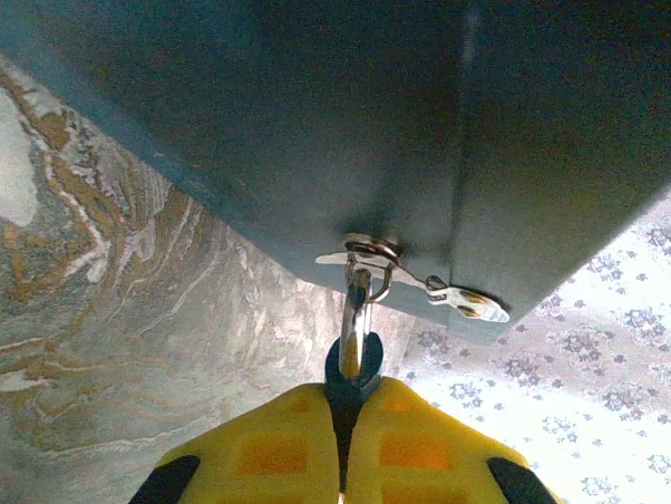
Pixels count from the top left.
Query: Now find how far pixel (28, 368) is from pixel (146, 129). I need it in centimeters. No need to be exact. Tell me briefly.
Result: About 4 cm.
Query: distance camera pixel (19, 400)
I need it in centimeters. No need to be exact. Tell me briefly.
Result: Depth: 7 cm.
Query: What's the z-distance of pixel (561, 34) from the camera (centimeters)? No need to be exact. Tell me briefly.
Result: Close to 3 cm.
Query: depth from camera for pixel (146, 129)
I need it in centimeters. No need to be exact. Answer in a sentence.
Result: The depth is 7 cm.
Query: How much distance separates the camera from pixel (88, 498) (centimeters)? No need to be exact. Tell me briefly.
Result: About 9 cm.
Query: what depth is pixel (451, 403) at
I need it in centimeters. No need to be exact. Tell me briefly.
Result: Around 64 cm.
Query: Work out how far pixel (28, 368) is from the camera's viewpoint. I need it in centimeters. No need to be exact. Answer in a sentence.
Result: I'd estimate 7 cm.
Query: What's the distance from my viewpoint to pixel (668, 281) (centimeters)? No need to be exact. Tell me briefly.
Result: About 59 cm.
